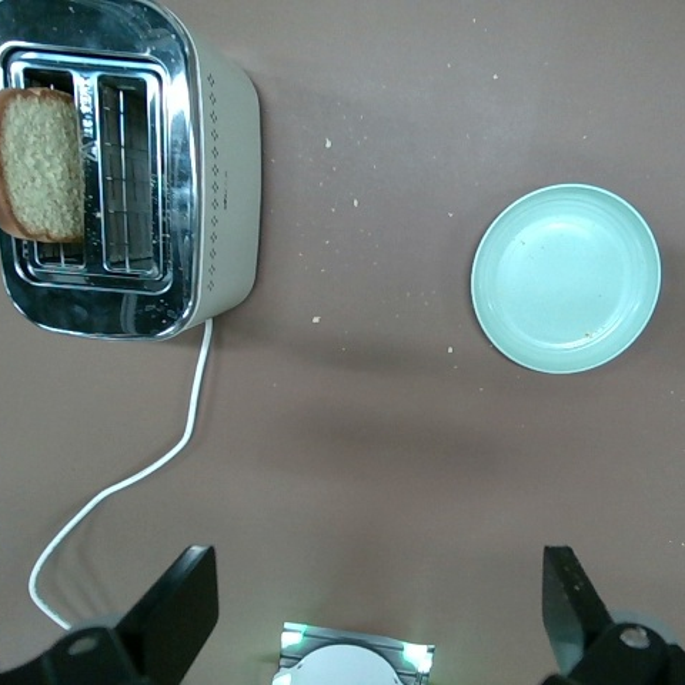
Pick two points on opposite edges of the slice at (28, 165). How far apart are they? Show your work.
Actual size ≈ 10.0 cm
Edge pixels: (23, 89), (34, 240)
Size in the image = √((34 − 23)² + (240 − 89)²) = 151 px
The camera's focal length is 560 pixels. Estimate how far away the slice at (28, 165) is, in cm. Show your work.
Depth = focal length × actual size ÷ size in the image = 560 × 10.0 ÷ 151 = 37.1 cm
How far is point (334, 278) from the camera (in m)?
0.597
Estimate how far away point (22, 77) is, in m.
0.388
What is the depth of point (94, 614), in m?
0.699
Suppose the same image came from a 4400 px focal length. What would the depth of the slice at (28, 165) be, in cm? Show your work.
Depth = focal length × actual size ÷ size in the image = 4400 × 10.0 ÷ 151 = 291.4 cm
